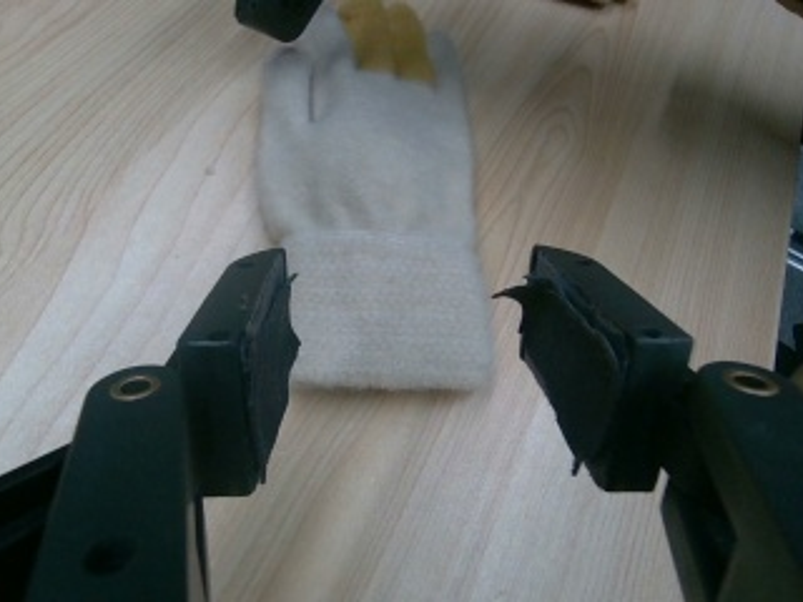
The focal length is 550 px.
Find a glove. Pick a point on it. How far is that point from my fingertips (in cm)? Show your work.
Where the fingertips would meet: pixel (418, 337), depth ≈ 11.4 cm
Glove: pixel (365, 159), depth ≈ 22.0 cm
Ahead = object depth - fingertip depth = 22.0 - 11.4 = 10.6 cm
Right of the fingertips ≈ -1.2 cm
Down from the fingertips ≈ -6.5 cm
Distance = sqrt(ahead^2 + right^2 + down^2) = sqrt(10.6^2 + (-1.2)^2 + (-6.5)^2) = 12.5 cm
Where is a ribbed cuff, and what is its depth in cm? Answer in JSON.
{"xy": [387, 302], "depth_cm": 19.0}
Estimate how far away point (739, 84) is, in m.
0.30
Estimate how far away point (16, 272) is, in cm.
18.6
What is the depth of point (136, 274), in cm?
19.2
